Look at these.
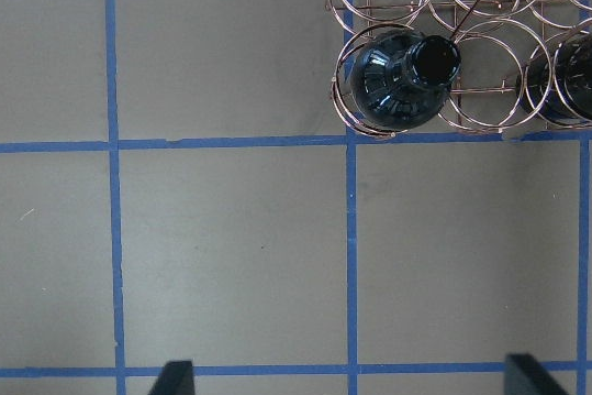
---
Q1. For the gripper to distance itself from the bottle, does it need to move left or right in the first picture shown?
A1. left

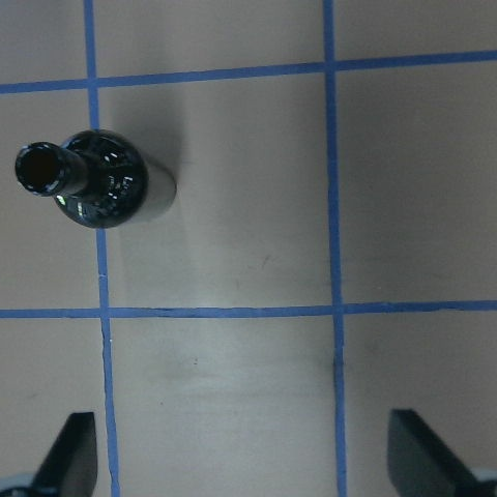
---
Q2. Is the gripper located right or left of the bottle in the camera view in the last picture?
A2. right

